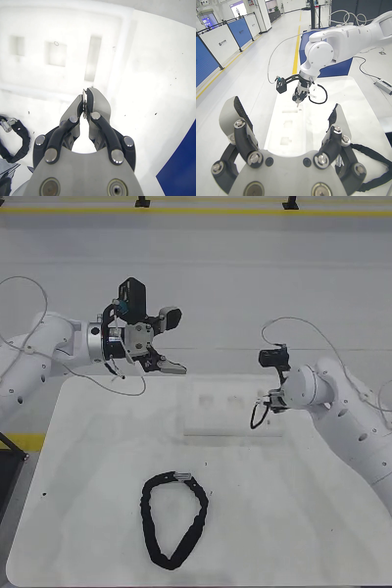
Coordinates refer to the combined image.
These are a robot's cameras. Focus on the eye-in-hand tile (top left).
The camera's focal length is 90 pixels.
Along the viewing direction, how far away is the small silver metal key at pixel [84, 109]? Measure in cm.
11.3 cm from the camera.
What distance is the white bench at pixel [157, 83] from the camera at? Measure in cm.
I'd estimate 25.4 cm.
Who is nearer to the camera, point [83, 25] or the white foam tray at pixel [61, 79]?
It's point [83, 25].
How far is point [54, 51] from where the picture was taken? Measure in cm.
18.6 cm.
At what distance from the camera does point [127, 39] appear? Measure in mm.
Depth: 209 mm.
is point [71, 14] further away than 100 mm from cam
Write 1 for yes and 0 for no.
1
